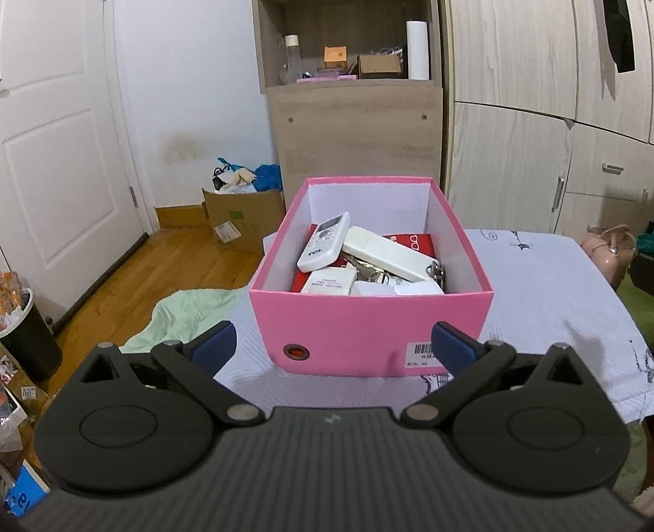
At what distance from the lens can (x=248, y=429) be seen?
0.05 m

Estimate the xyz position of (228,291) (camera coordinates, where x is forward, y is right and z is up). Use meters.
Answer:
(0.950, -0.329, -0.124)

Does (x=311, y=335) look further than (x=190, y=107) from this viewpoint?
No

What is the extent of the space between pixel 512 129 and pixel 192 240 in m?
1.33

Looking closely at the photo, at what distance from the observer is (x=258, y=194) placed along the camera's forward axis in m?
0.99

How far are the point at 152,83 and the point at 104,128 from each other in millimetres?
305

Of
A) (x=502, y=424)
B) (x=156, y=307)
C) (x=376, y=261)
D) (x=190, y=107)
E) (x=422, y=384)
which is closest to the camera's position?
(x=502, y=424)

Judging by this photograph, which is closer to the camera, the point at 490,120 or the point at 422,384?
the point at 422,384

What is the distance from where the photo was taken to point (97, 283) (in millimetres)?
1044

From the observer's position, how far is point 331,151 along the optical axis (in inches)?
31.49

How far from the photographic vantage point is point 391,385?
278mm

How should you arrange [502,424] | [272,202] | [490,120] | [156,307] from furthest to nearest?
1. [272,202]
2. [156,307]
3. [490,120]
4. [502,424]

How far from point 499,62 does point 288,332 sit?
769mm

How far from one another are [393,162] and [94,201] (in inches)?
48.35

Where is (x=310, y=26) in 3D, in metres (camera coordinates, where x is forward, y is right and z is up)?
(0.845, -0.069, 0.789)

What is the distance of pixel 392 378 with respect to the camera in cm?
28.4

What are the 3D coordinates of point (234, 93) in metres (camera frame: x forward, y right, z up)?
(1.097, -0.397, 0.660)

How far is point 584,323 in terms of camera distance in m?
0.30

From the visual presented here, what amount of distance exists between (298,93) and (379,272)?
0.58 m

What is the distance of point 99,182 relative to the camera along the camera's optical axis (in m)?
1.05

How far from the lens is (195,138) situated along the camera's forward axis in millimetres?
1223

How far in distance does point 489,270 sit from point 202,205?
1225 mm

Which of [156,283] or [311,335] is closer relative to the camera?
[311,335]
